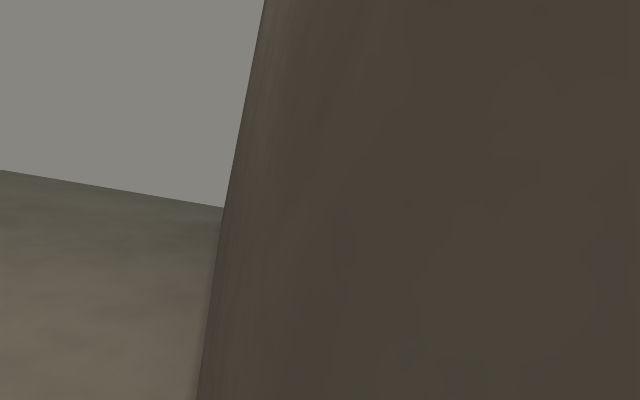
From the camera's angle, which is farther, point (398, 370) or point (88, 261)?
point (88, 261)

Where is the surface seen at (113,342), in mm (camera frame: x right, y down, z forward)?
(-826, 570, 1283)

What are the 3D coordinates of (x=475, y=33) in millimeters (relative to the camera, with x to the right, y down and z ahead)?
(31, -34, 65)

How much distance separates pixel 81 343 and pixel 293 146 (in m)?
1.474

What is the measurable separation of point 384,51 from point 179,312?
1.765 metres

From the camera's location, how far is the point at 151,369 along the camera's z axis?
1.188 m

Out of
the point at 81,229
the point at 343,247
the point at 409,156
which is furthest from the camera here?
the point at 81,229

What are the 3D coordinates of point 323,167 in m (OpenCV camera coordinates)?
(0.002, -0.015, 0.150)

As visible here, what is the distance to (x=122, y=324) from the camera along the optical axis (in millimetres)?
1405

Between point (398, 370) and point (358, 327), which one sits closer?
point (398, 370)

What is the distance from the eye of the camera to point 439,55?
0.076 m

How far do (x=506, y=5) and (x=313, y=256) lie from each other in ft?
0.353

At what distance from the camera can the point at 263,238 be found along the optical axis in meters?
0.290

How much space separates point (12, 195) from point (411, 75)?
380.5 centimetres

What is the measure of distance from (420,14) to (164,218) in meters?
3.428

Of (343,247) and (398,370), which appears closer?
(398,370)

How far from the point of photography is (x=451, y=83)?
6.9 centimetres

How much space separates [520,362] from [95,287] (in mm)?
2037

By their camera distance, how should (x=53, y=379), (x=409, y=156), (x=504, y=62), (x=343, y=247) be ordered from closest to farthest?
(x=504, y=62)
(x=409, y=156)
(x=343, y=247)
(x=53, y=379)

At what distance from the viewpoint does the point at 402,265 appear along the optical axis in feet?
0.244

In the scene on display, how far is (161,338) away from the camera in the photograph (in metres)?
1.373

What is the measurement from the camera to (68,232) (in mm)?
2264

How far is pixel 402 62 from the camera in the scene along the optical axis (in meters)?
0.093
